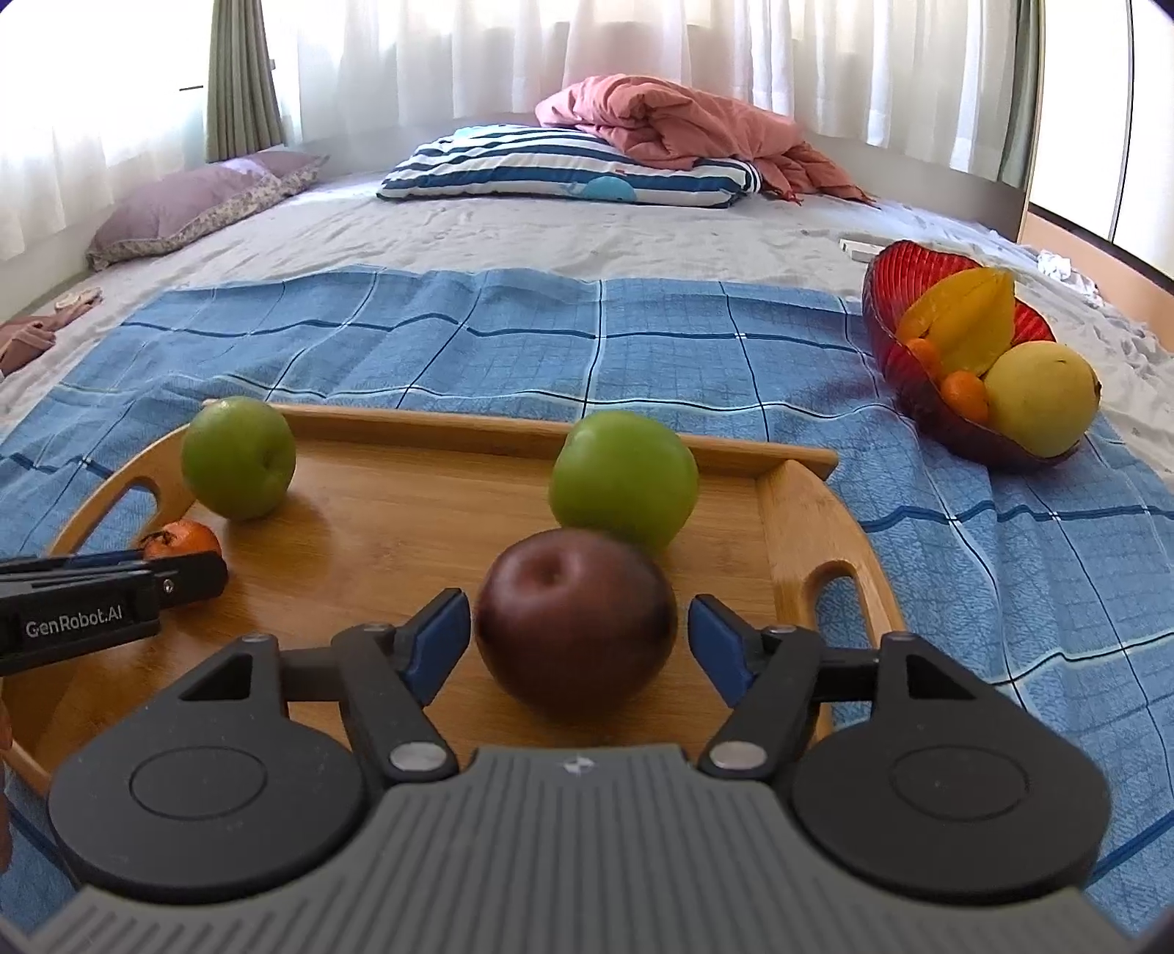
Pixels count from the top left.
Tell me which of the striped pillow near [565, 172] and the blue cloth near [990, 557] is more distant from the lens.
The striped pillow is the farther one.
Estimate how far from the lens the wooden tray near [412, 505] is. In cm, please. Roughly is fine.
It's 25 centimeters away.
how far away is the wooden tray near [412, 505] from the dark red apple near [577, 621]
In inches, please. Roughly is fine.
Best guess: 5 inches.
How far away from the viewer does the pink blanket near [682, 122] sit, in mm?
Maybe 801 millimeters.
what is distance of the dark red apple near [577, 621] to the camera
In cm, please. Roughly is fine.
I'd estimate 15 centimeters.
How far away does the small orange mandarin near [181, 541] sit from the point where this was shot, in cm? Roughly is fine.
Its depth is about 18 centimeters.
